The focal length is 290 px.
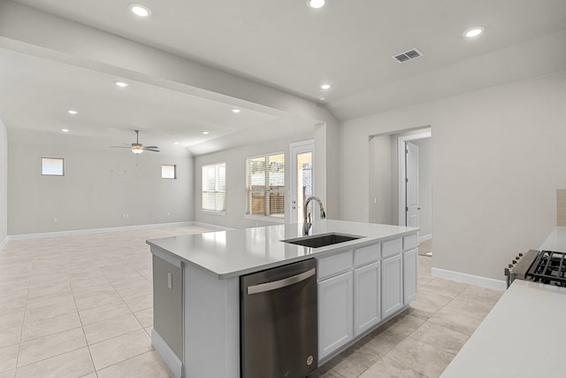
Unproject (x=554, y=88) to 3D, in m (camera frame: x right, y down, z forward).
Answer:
(3.16, -1.17, 3.37)

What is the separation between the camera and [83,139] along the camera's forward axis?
831 centimetres

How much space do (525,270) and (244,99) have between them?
3.56 metres

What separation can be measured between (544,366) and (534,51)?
380 cm

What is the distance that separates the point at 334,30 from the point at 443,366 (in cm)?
305

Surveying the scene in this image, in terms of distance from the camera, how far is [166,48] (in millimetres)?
3199

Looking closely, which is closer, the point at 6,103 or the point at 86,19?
the point at 86,19

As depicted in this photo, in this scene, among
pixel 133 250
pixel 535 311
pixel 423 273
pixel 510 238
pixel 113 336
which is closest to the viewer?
pixel 535 311

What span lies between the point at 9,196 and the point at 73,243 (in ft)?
7.65

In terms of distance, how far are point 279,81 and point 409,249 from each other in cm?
282

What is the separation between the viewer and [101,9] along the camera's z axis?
2.53 m

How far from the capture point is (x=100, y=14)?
2602 mm

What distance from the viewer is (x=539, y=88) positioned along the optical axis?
347 centimetres

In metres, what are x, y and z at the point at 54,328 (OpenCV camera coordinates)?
(-2.19, 1.34, 2.77)

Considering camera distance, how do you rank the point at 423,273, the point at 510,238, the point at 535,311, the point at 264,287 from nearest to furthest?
the point at 535,311 < the point at 264,287 < the point at 510,238 < the point at 423,273

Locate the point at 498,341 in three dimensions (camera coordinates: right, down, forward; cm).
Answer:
(59, 42, 79)

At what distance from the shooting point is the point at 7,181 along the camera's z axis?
7.52 m

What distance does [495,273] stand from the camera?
3818 mm

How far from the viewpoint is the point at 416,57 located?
3432mm

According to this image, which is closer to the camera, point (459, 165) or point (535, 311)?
point (535, 311)

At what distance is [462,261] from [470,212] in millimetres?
713

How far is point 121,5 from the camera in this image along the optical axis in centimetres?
249

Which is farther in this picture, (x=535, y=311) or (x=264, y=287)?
(x=264, y=287)
